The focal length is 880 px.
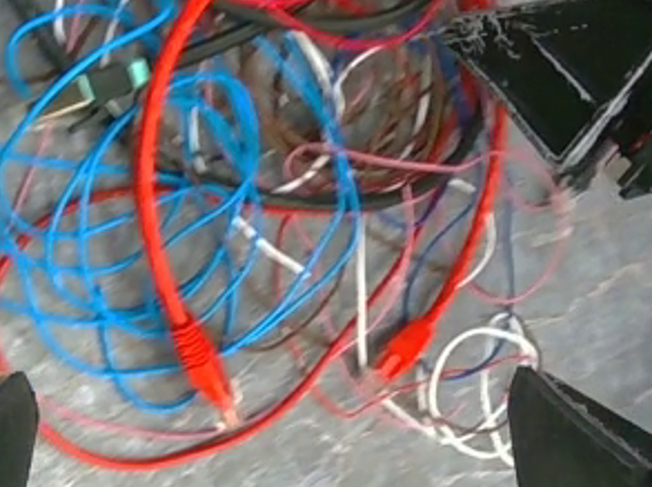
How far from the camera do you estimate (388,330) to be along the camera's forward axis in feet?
1.194

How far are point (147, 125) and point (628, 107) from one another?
6.41 inches

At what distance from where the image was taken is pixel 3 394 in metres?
0.131

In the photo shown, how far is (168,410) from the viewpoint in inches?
11.54

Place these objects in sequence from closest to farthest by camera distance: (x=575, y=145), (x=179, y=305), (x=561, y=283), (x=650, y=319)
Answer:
1. (x=179, y=305)
2. (x=575, y=145)
3. (x=561, y=283)
4. (x=650, y=319)

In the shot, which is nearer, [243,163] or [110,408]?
[110,408]

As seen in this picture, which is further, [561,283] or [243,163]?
[561,283]

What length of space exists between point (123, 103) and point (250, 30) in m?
0.051

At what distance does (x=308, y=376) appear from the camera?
0.331 meters

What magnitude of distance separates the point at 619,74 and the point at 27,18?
193mm

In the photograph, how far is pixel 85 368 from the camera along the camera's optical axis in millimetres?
271

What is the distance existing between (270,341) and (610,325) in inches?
8.97

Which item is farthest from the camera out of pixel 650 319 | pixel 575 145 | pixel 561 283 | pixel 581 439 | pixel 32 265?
pixel 650 319

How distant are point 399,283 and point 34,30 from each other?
0.585 feet

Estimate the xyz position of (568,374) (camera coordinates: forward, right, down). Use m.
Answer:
(0.447, 0.123, 0.067)

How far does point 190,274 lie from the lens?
0.993 ft

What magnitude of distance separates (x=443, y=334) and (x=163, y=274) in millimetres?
155

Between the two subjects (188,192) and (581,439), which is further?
(188,192)

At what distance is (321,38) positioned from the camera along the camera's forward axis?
1.039 ft

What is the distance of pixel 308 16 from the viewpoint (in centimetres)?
30.5

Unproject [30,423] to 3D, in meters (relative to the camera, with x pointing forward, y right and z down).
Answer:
(0.144, -0.050, 0.031)

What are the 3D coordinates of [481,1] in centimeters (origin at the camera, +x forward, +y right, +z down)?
(35.4, 6.1, -9.6)

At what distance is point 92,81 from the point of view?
0.845ft
